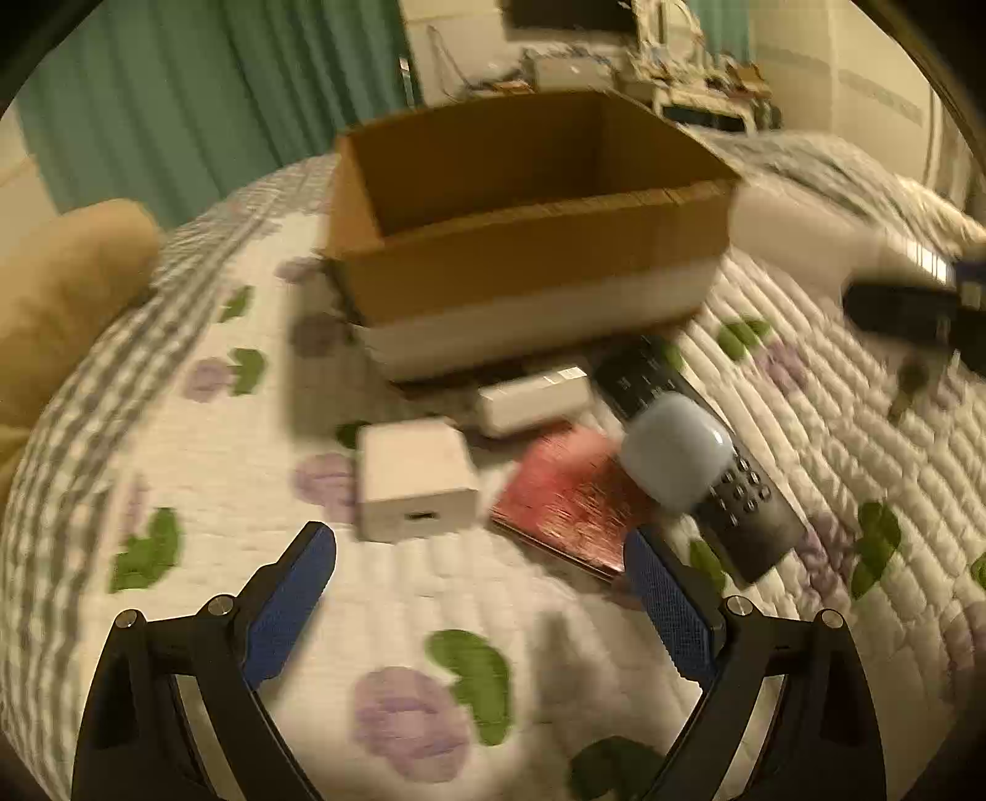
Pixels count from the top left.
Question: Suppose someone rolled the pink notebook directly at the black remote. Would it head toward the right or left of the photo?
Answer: right

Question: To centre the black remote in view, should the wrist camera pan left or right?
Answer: right

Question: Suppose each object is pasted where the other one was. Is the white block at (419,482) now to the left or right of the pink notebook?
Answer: right

